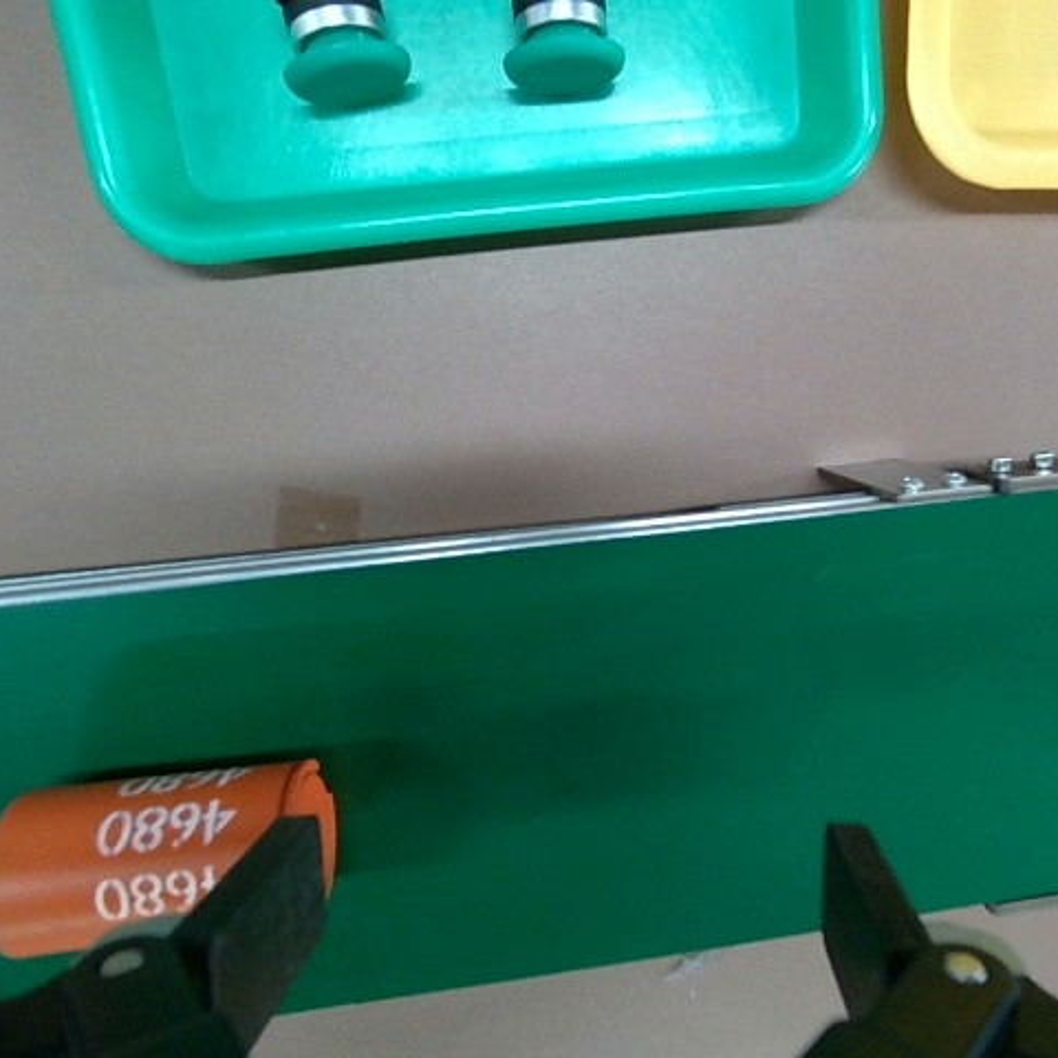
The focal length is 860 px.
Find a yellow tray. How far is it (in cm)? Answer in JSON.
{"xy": [1037, 93], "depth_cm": 30.9}
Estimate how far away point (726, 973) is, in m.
0.380
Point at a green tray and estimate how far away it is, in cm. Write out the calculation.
Pixel: (743, 104)
Endpoints: (82, 131), (878, 131)
Apparent span = 878 - 82 = 796 px
True span: about 25.0 cm
Distance = focal length * true span / apparent span = 860 * 25.0 / 796 = 27.0 cm
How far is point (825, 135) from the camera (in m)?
0.292
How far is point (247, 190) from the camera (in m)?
0.285
